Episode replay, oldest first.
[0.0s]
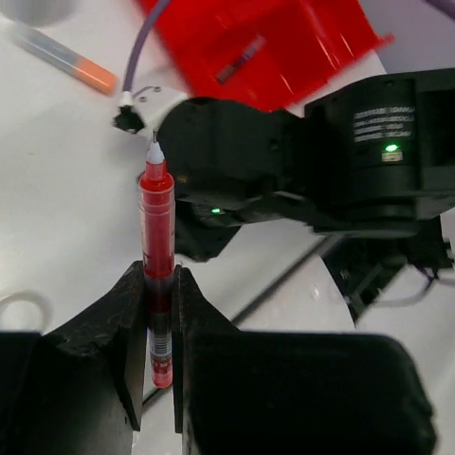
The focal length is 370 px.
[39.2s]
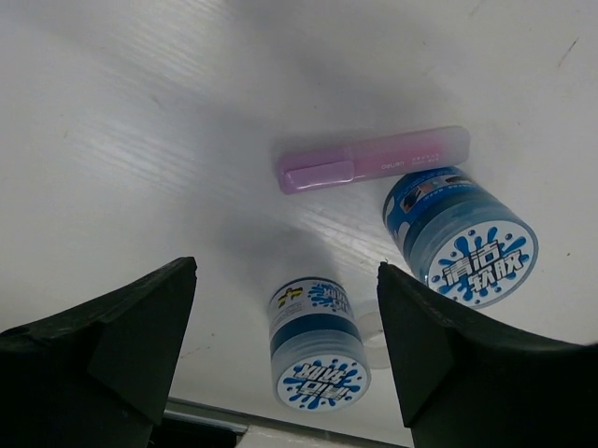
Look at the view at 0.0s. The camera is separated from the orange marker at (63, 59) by 39.6 centimetres.
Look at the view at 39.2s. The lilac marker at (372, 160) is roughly 2.3 centimetres across.
